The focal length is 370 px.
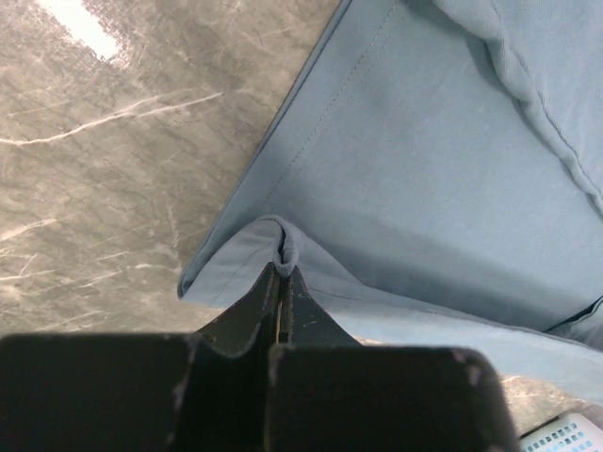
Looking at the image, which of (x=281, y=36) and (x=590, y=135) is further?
(x=590, y=135)

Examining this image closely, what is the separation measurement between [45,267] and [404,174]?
196mm

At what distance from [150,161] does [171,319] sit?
110 mm

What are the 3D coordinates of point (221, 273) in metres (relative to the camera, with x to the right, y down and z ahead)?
(-0.046, 0.027, 0.217)

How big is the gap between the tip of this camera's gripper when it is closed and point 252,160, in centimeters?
6.1

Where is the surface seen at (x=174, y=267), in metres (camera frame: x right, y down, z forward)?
(-0.071, 0.022, 0.208)

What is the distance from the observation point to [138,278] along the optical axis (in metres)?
0.206

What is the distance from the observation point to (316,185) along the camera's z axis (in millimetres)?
196

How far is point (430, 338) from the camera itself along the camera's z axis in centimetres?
29.4

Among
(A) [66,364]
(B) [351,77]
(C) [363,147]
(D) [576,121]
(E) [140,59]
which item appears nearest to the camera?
(A) [66,364]

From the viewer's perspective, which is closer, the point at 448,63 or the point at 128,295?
the point at 448,63

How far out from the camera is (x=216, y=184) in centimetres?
18.2

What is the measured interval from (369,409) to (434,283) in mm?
265

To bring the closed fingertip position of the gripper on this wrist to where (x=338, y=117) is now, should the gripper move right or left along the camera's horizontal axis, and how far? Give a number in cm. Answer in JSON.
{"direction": "right", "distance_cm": 2.4}

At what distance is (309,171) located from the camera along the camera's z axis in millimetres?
190

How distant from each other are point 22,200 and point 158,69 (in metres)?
0.087

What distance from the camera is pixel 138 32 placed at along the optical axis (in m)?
0.136

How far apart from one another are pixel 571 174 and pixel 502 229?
0.054 meters

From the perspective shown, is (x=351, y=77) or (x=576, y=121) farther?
(x=576, y=121)

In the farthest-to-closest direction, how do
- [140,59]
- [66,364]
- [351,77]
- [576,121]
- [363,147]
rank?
[576,121] → [363,147] → [351,77] → [140,59] → [66,364]

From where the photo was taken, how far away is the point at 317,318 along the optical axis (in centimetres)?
8.9

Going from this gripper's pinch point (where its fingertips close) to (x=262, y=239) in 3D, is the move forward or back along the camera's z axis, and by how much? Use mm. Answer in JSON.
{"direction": "forward", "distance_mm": 49}

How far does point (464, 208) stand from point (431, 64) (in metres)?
0.100

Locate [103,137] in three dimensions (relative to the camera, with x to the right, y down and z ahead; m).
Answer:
(-0.084, -0.039, 0.155)

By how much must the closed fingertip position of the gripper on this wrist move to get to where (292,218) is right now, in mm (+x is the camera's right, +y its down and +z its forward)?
(2, -23, 56)

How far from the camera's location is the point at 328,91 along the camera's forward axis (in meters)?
0.167

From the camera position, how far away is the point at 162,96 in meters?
0.152
